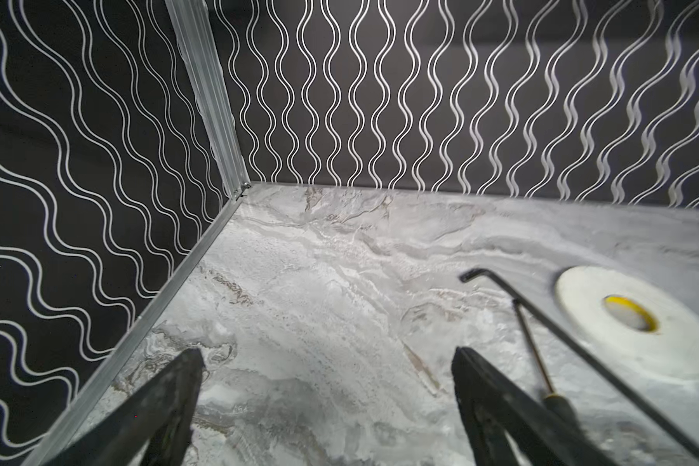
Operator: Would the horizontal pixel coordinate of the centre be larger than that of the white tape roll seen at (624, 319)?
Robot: No
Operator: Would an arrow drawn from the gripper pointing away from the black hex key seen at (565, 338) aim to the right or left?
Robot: Left
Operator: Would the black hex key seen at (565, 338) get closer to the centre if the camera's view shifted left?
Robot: No
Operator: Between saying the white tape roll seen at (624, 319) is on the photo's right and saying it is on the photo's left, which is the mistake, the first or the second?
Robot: The second
